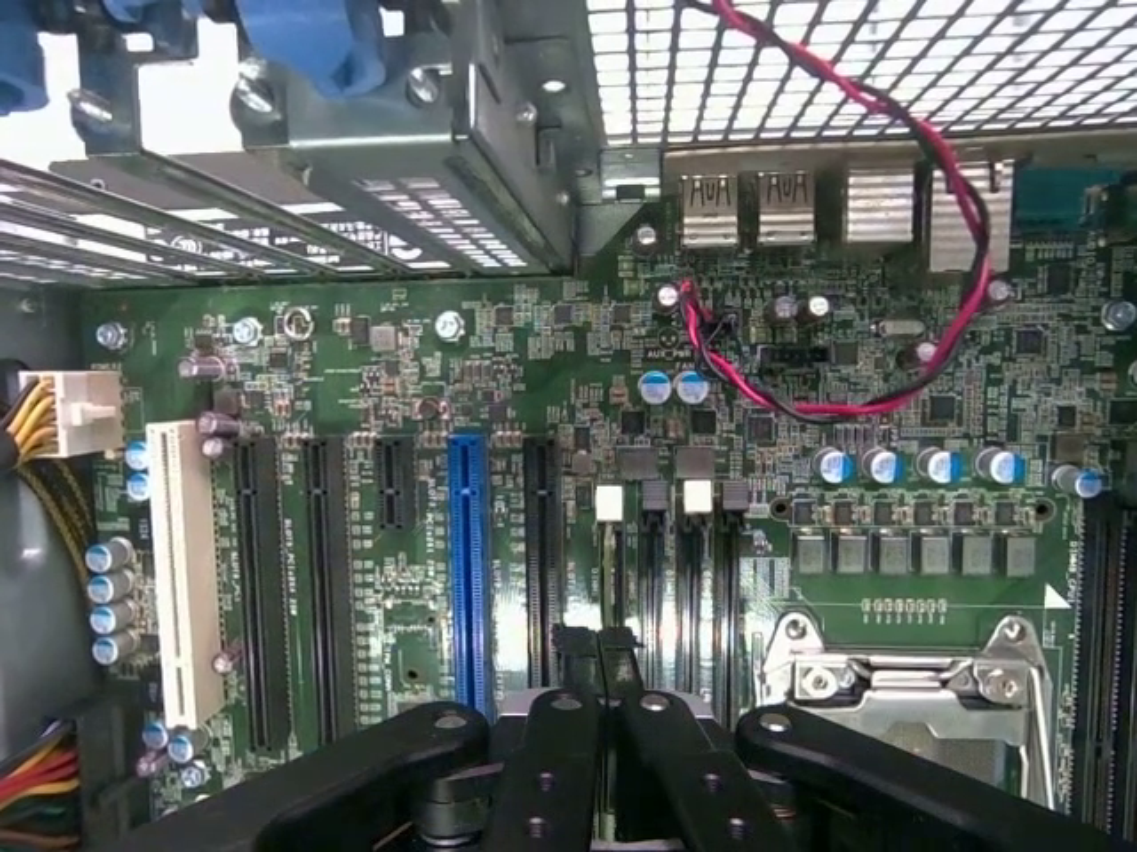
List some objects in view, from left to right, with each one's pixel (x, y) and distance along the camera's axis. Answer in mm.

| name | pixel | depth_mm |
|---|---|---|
| white power connector | [87, 403] | 187 |
| blue silver capacitor | [118, 552] | 202 |
| blue silver capacitor | [137, 485] | 196 |
| white PCI slot | [180, 476] | 189 |
| black RAM slot | [262, 575] | 201 |
| black expansion slot | [331, 600] | 200 |
| blue plastic part | [336, 45] | 70 |
| black RAM slot | [393, 457] | 188 |
| green motherboard | [418, 481] | 196 |
| blue expansion slot | [468, 458] | 186 |
| black RAM slot | [542, 499] | 190 |
| blue silver capacitor | [654, 387] | 179 |
| blue silver capacitor | [691, 387] | 177 |
| blue silver capacitor | [834, 465] | 177 |
| blue silver capacitor | [880, 465] | 176 |
| blue silver capacitor | [938, 465] | 175 |
| blue silver capacitor | [997, 465] | 173 |
| blue silver capacitor | [1081, 483] | 171 |
| black expansion slot | [1104, 796] | 182 |

